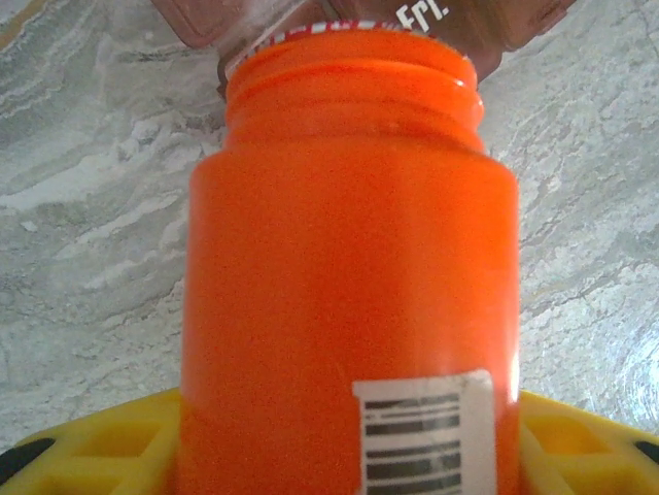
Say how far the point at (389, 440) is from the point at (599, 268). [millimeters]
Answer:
approx 132 mm
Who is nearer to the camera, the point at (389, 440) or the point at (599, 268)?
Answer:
It looks like the point at (389, 440) is nearer.
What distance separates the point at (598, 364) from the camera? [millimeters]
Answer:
It's 157 mm away.
